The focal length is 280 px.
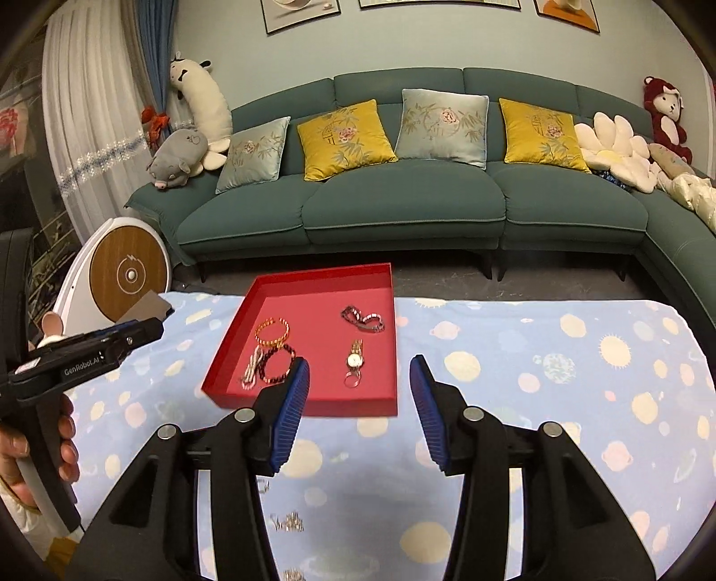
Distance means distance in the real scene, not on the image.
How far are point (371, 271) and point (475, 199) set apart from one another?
56.6cm

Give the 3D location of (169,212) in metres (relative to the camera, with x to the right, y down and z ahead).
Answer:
(-0.941, -0.384, 1.096)

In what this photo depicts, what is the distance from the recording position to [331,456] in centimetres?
25.7

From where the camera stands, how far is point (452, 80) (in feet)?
3.500

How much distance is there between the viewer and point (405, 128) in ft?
3.633

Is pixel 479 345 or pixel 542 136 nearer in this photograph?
pixel 479 345

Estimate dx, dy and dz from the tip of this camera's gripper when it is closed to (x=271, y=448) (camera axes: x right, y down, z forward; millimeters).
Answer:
(-26, 9, -63)

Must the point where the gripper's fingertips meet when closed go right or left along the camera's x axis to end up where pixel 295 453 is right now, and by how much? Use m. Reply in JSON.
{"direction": "left", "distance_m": 0.072}

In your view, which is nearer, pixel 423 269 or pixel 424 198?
pixel 424 198

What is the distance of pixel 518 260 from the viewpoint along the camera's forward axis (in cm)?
107.3

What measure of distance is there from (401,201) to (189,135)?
1232mm

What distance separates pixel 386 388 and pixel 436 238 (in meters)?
0.691

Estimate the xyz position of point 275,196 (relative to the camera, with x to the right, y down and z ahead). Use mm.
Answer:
(-342, -383, 1051)

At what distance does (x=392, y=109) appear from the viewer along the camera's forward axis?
117.5 centimetres

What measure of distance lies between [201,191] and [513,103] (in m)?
1.690

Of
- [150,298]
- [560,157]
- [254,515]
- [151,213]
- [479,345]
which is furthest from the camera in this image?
[151,213]

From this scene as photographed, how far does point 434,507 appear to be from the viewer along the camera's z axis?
195mm

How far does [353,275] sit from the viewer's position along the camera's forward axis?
459 mm

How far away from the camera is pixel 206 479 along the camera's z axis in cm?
23.5

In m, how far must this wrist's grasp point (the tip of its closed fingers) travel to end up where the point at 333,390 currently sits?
0.219

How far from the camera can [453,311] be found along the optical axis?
396 mm

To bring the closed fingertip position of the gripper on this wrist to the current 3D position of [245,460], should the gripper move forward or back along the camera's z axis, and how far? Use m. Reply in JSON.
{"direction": "back", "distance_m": 0.072}

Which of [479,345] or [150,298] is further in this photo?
[150,298]

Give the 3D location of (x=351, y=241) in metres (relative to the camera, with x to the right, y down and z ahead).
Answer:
(-0.025, -0.171, 0.955)

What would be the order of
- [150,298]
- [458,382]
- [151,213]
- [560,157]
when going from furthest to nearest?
[151,213] → [560,157] → [150,298] → [458,382]

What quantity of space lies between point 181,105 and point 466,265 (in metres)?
2.167

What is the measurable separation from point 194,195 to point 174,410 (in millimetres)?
1279
